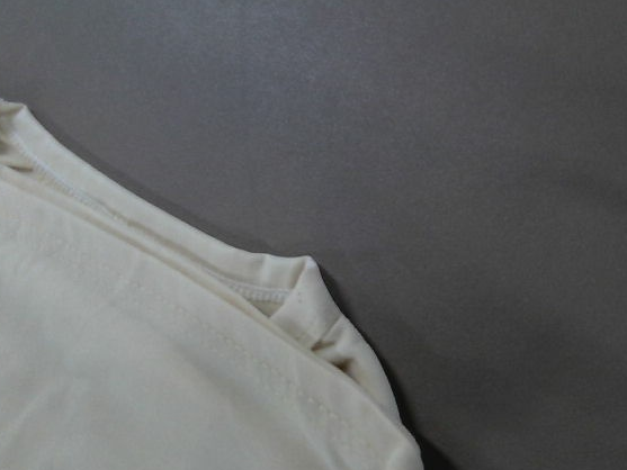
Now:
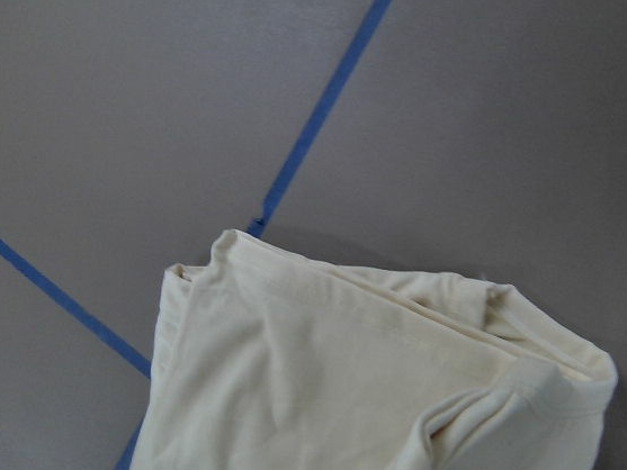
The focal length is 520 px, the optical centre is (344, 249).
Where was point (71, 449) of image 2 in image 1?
out of view
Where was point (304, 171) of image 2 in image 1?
out of view
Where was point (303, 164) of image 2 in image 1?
out of view
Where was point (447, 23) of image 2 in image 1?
out of view
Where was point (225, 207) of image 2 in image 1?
out of view
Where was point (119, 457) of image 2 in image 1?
out of view
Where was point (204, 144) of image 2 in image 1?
out of view
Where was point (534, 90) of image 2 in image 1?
out of view
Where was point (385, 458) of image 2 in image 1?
out of view
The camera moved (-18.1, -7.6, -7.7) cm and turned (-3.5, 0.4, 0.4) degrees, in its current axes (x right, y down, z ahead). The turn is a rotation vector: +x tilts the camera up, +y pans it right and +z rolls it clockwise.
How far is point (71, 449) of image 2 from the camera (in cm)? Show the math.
In image 1: out of view, so can't triangulate
Depth ~ 37.0 cm
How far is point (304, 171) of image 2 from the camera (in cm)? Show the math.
In image 1: out of view, so can't triangulate
Depth ~ 32.1 cm
